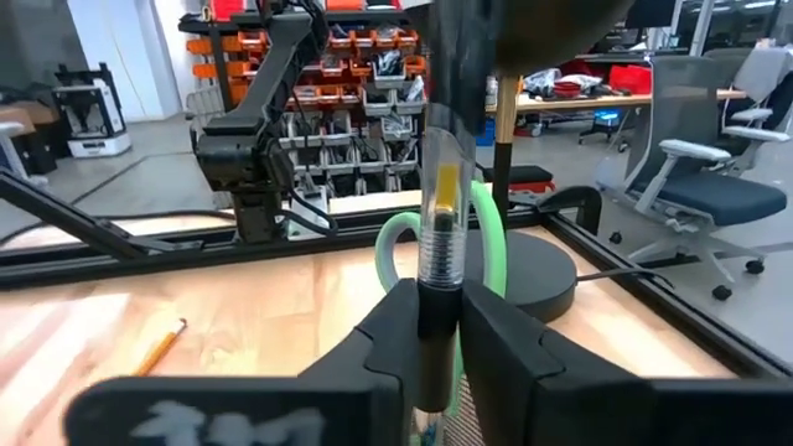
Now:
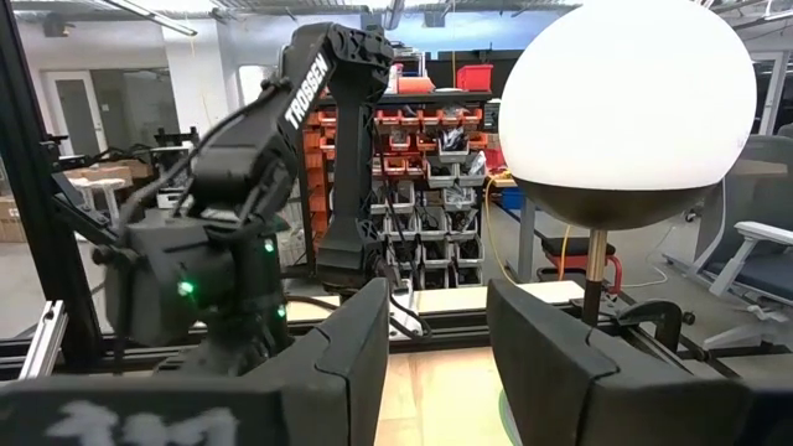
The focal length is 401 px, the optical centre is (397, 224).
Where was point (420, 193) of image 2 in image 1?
[358, 125]
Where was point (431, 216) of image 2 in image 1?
[371, 148]
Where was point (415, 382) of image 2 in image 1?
[317, 280]
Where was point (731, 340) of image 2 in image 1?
[651, 253]
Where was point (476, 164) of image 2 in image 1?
[414, 89]
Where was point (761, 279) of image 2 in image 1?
[680, 194]
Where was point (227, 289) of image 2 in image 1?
moved
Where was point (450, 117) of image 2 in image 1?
[384, 38]
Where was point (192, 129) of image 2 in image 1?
[102, 65]
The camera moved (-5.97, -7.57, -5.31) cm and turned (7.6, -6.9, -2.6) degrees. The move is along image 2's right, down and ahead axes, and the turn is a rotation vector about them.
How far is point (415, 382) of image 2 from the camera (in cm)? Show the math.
Match in image 1: (317, 280)
Lens distortion: small
Corrected for the turn = (317, 280) rotated by (-7.6, 6.9, 2.6) degrees = (361, 331)
Parallax in x = 361 − 415 = -54 px
Pixels from centre = 361 − 397 = -36 px
Depth = (focal length × move right − pixels from centre × move ahead) / parallax = (401 × (-5.97) − (-36) × (-5.31)) / (-54) = (-2393.97 − 191.16) / (-54) = -2585.13 / (-54) = 47.9 cm
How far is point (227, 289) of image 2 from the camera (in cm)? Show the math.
Match in image 1: it moved, so can't triangulate
Depth ≈ 28.7 cm
